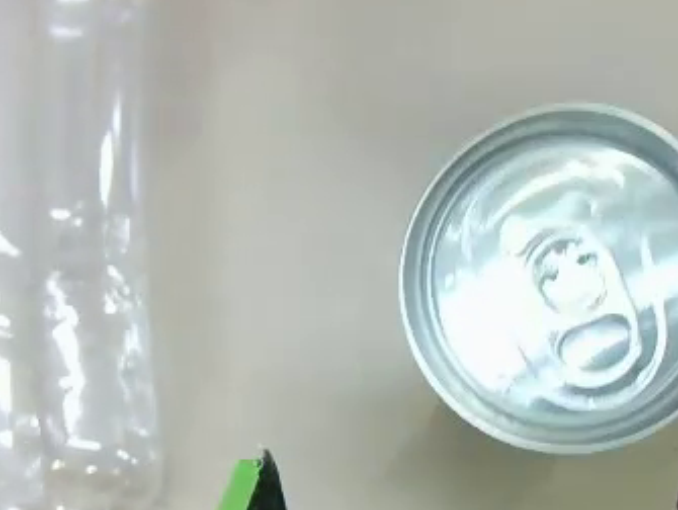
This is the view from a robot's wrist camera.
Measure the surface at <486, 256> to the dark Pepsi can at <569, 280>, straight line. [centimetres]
1.4

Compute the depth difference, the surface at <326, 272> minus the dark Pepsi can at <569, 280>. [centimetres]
14.5

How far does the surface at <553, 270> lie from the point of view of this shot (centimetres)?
11.2

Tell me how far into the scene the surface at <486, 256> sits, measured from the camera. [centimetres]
11.5

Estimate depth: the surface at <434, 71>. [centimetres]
24.6

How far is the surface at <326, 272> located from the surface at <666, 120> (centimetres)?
12.7

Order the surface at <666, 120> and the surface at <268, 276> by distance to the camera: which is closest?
surface at <666, 120>

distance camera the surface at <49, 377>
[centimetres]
25.8

